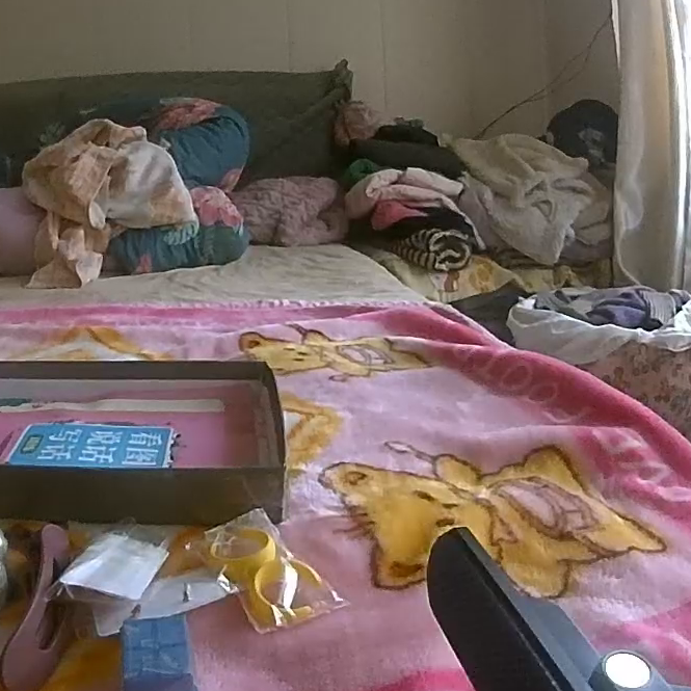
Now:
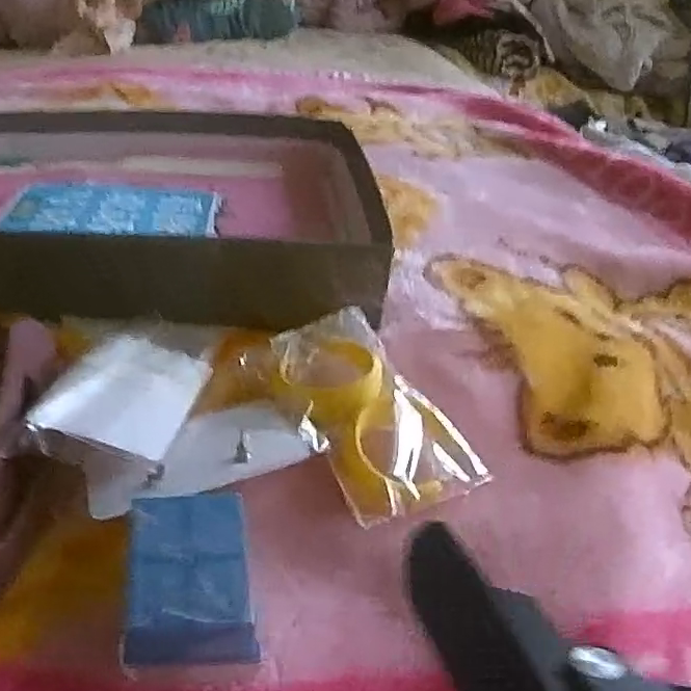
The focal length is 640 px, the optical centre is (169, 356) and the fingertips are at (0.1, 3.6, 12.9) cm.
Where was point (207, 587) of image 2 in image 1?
[166, 659]
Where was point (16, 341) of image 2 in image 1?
[46, 539]
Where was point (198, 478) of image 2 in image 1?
[161, 610]
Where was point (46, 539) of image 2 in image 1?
[72, 650]
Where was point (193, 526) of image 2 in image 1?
[158, 631]
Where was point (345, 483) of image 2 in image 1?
[249, 611]
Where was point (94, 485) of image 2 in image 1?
[99, 617]
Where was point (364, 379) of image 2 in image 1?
[262, 551]
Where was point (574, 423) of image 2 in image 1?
[413, 565]
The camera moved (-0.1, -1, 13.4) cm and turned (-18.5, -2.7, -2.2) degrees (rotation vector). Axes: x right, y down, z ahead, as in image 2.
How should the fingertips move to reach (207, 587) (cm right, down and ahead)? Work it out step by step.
In image 1: (166, 659)
Lens distortion: too large to triangulate
Estimated depth: about 13.5 cm
Right of the camera: about 0.8 cm
Down from the camera: about 5.1 cm
Offset = (right, down, depth) - fingertips = (0.8, 5.1, 13.5) - (0.1, 3.6, 12.9) = (0.7, 1.5, 0.6) cm
Would closing now pinch that exact spot? maybe
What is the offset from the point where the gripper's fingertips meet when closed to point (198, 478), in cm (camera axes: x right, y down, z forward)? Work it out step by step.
In image 1: (161, 610)
Lens distortion: too large to triangulate
Estimated depth: about 17.6 cm
Right of the camera = (x - centre x) * depth / focal length = (198 - 169) * 17.6 / 640 = 0.8 cm
Down from the camera = (y - centre y) * depth / focal length = (478 - 356) * 17.6 / 640 = 3.4 cm
Offset = (right, down, depth) - fingertips = (0.8, 3.4, 17.6) - (0.1, 3.6, 12.9) = (0.7, -0.2, 4.7) cm
Would closing now pinch that exact spot? no
